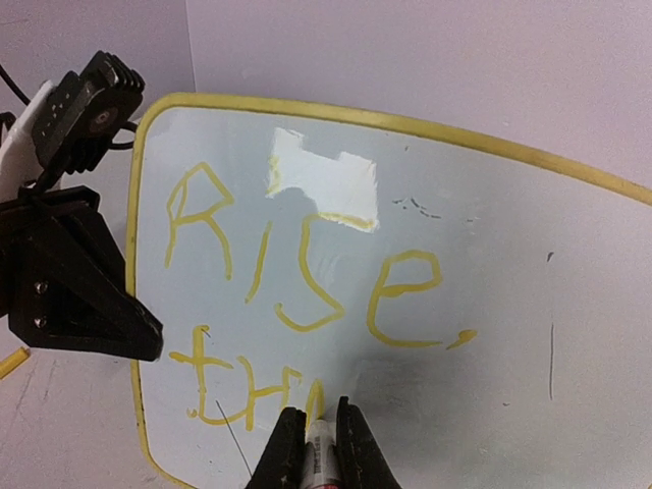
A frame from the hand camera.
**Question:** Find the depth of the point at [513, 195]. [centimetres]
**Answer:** Approx. 10.2 centimetres

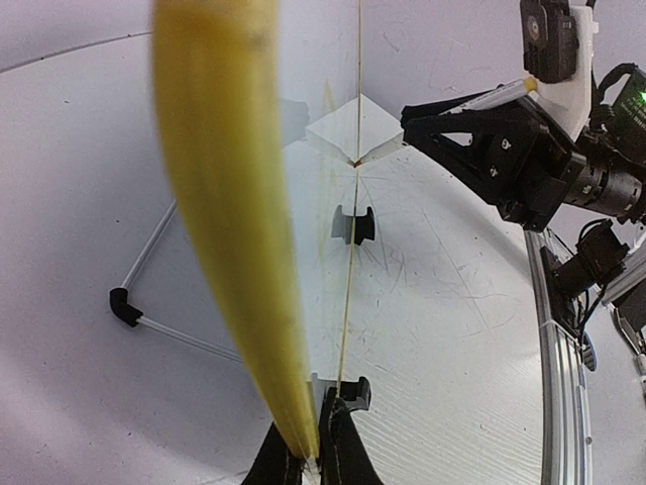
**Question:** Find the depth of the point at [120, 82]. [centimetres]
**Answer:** Approx. 30.7 centimetres

